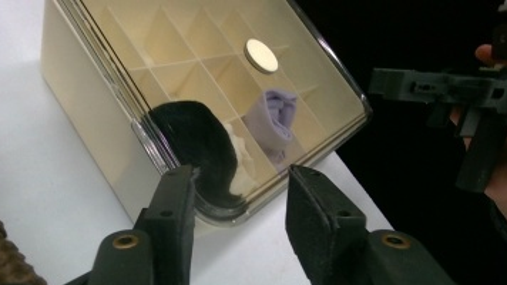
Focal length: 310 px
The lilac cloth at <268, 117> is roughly 0.04 m across.
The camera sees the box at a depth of 0.32 m.
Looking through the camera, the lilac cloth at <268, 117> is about 0.24 m away.
